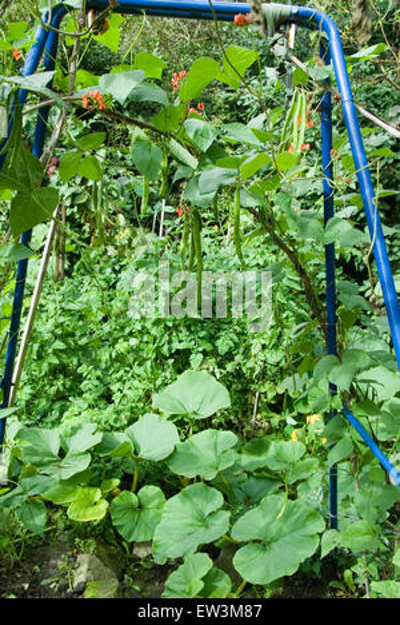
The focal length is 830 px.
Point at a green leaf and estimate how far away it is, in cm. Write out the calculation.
Position in the image: (275, 538)
Edge pixels: (239, 572), (310, 509)
Apparent size = sqrt((310 - 239)^2 + (572 - 509)^2) = 95 px
Actual size: about 28.3 cm
Depth = focal length * actual size / apparent size = 830 * 28.3 / 95 = 247.3 cm
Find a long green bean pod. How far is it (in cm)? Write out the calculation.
Position in the image: (198, 250)
Edge pixels: (195, 209), (199, 307)
Apparent size = sqrt((199 - 195)^2 + (307 - 209)^2) = 98 px
Actual size: about 27.1 cm
Depth = focal length * actual size / apparent size = 830 * 27.1 / 98 = 229.5 cm
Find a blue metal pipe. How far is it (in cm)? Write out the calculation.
Position in the image: (330, 257)
Edge pixels: (322, 44), (334, 525)
Apparent size = sqrt((334 - 322)^2 + (525 - 44)^2) = 481 px
Actual size: about 141.9 cm
Depth = focal length * actual size / apparent size = 830 * 141.9 / 481 = 244.9 cm
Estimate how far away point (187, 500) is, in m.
2.678
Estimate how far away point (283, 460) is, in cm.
285.5
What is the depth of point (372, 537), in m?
2.307
